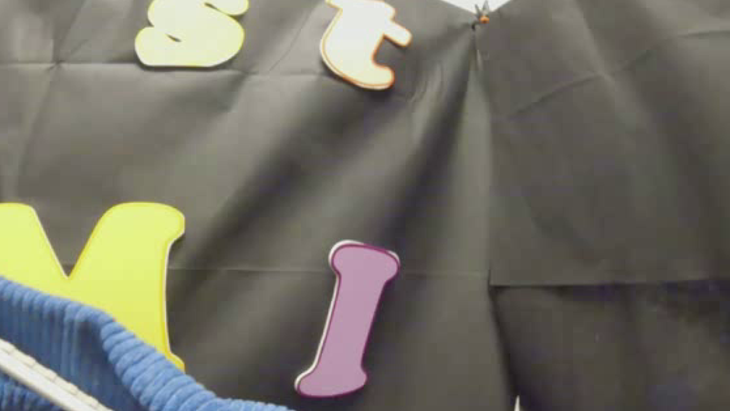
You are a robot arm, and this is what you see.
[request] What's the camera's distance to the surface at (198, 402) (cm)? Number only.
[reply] 9
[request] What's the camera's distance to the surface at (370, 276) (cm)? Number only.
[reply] 65
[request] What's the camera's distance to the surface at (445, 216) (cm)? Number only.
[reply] 75
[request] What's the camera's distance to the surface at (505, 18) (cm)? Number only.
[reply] 82
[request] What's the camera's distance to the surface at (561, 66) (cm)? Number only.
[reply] 66
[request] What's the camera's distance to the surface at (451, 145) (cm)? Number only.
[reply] 80
